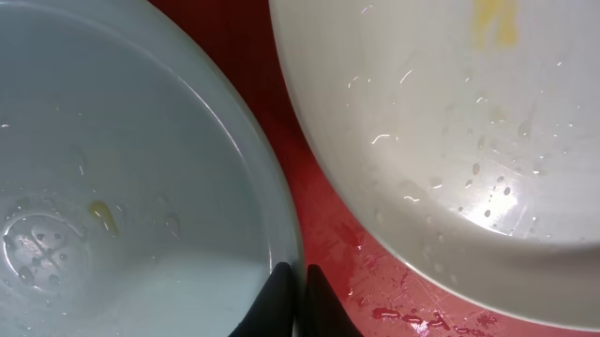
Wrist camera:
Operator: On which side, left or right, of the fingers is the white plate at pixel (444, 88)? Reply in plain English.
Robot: Horizontally, the white plate at pixel (444, 88) is offset from the gripper to the right.
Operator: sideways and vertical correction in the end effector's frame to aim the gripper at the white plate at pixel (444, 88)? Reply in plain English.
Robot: The alignment correction needed for the white plate at pixel (444, 88) in the tool frame is 4.3 centimetres to the right and 5.6 centimetres up.
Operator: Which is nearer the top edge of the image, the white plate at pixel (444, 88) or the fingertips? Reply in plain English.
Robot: The white plate at pixel (444, 88) is nearer the top of the image than the fingertips.
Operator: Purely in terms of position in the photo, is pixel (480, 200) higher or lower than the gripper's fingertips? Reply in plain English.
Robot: In the photo, pixel (480, 200) appears higher than the gripper's fingertips.
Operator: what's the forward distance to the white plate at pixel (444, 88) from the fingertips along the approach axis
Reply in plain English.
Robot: Measured along the approach axis, the fingertips are short of the white plate at pixel (444, 88) by 1.7 centimetres.
